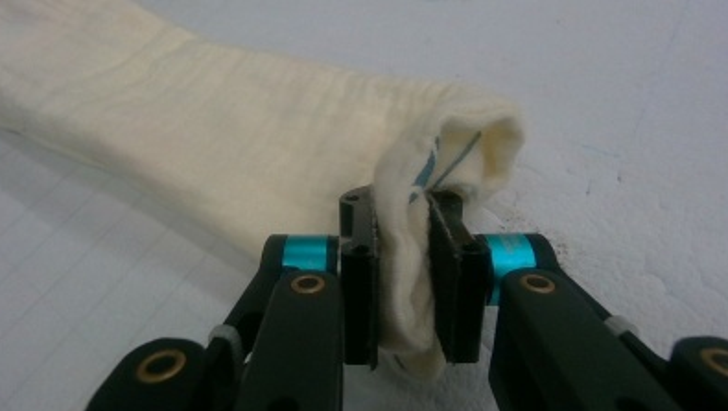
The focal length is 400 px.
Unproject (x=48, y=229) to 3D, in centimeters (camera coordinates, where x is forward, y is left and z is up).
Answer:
(14.1, 11.4, -0.9)

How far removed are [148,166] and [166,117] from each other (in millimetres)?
27

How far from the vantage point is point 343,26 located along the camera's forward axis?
0.178 meters

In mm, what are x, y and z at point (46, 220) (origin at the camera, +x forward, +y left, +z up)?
(144, 117, -5)

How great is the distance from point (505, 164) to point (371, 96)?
4.9 cm

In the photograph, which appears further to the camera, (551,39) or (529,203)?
(551,39)

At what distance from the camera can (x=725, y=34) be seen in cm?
14.0

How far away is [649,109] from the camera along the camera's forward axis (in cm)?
12.8

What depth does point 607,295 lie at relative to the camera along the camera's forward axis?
3.97 inches

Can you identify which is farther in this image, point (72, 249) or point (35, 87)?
point (35, 87)

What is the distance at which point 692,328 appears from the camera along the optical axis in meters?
0.094

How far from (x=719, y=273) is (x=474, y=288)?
7.2 centimetres

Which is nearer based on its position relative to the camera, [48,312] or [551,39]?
[48,312]

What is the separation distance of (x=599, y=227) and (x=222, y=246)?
107 millimetres

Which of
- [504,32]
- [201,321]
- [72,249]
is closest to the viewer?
[201,321]

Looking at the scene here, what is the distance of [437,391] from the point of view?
9.0 centimetres

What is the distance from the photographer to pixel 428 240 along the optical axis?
0.295 feet

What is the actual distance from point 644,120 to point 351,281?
11.2 cm

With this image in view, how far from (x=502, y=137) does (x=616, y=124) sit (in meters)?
0.049

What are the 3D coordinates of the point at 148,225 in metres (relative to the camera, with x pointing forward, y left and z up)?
(0.135, 0.074, -0.007)

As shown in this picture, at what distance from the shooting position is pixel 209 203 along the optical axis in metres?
0.119

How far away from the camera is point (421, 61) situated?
0.157 meters

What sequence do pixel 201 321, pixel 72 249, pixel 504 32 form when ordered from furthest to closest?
1. pixel 504 32
2. pixel 72 249
3. pixel 201 321
